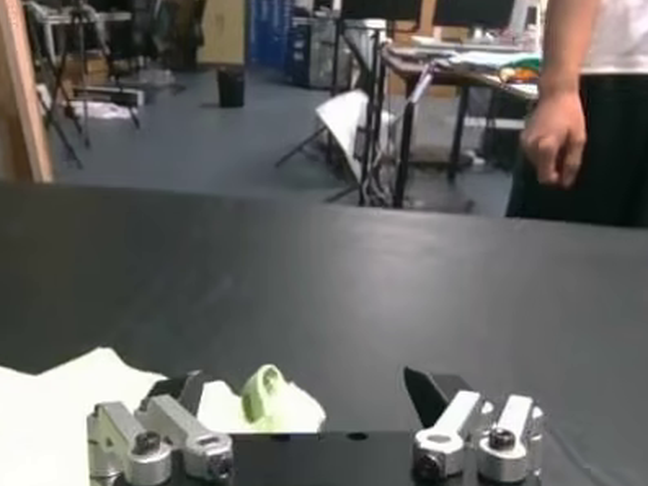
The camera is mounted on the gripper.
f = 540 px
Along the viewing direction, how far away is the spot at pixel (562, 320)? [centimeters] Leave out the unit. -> 40.0
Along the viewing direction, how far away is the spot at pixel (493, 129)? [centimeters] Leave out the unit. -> 375.3
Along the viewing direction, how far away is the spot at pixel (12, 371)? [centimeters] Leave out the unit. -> 27.7
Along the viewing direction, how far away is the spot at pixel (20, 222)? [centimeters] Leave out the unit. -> 49.2
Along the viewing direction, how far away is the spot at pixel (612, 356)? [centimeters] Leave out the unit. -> 36.4
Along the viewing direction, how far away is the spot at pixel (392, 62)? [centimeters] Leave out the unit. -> 225.4
